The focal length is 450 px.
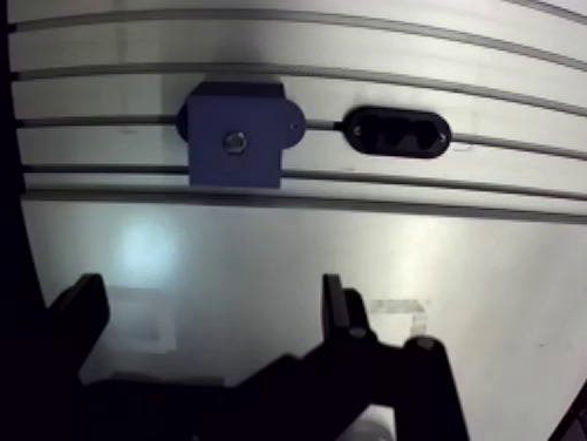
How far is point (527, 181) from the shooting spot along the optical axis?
444 millimetres

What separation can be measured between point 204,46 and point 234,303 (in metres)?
0.270

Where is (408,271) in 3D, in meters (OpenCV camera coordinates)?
(0.125, 0.055, 0.476)

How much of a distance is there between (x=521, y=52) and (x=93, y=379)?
646 mm

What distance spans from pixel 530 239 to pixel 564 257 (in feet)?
0.212

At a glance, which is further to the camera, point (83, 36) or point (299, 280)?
point (299, 280)

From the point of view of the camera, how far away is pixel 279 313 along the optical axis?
0.494 metres

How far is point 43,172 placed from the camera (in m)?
0.420

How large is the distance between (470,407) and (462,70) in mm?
476

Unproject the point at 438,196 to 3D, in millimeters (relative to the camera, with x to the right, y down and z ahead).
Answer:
(151, -25, 450)

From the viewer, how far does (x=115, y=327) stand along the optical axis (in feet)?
1.623

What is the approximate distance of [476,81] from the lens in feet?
1.296

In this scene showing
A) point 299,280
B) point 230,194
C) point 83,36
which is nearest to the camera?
point 83,36

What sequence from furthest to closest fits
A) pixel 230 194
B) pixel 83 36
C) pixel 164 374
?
pixel 164 374 → pixel 230 194 → pixel 83 36

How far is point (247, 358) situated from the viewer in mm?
523

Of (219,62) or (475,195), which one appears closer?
(219,62)

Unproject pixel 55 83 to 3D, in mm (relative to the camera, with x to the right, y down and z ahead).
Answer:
(-230, -134, 378)

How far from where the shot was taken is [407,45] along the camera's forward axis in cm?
38.0

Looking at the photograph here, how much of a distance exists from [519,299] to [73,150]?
1.764 feet

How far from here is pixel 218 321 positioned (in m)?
0.495

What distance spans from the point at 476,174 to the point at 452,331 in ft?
0.658

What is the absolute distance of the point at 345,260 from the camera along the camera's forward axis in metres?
0.467

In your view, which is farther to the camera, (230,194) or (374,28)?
(230,194)
